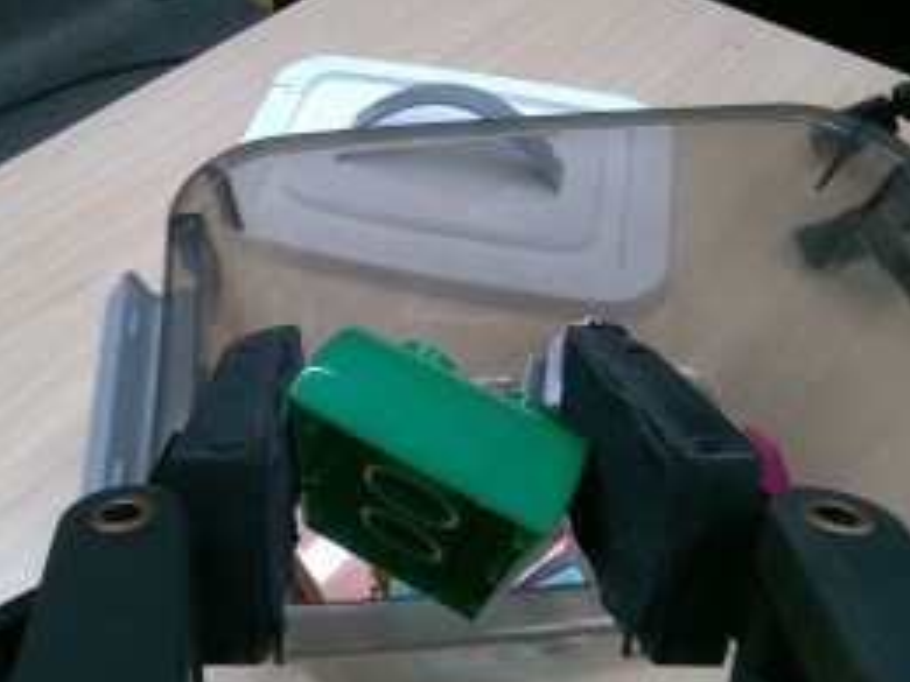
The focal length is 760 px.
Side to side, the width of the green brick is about 3.3 cm.
